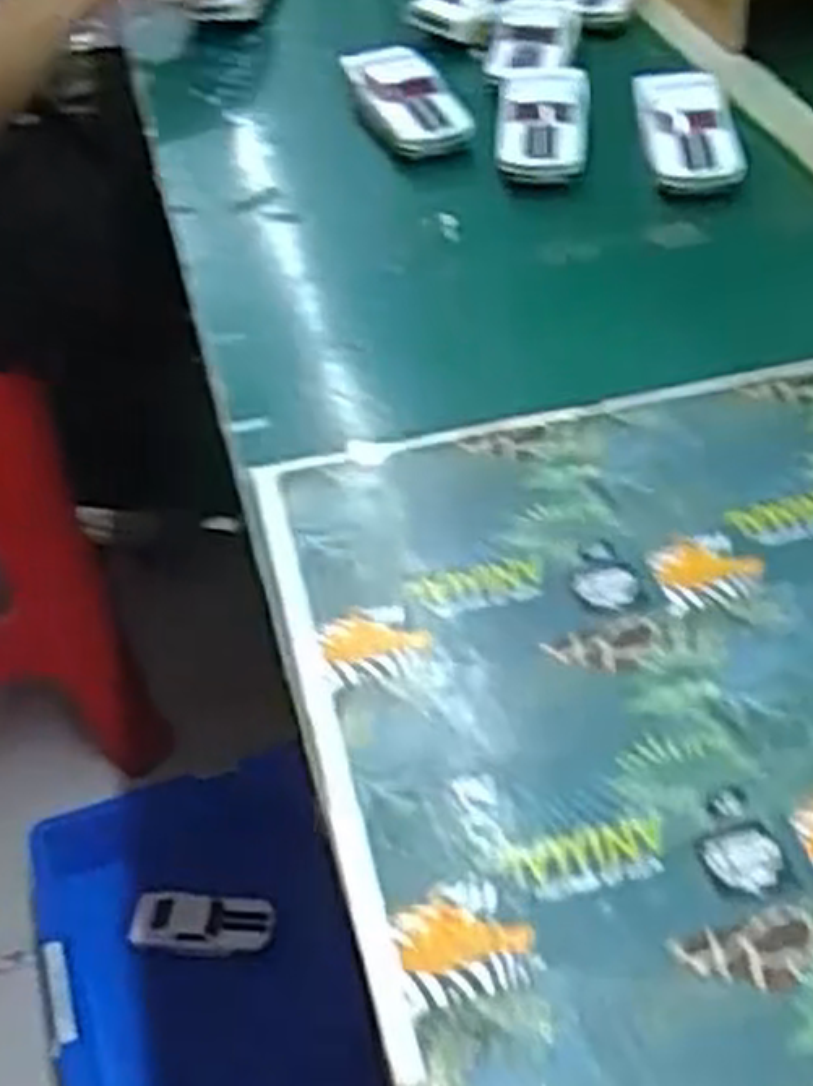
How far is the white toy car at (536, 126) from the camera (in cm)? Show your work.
Edges: (541, 70), (541, 184)
Physical size ≈ 7.5 cm
Size in the image = 184 - 70 = 114 px
Focal length ≈ 1290 px
Depth = focal length * physical size / size in the image = 1290 * 7.5 / 114 = 84.9 cm
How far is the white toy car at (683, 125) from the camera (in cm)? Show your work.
Edges: (689, 71), (689, 196)
Physical size ≈ 8.0 cm
Size in the image = 196 - 71 = 125 px
Depth = focal length * physical size / size in the image = 1290 * 8.0 / 125 = 82.6 cm
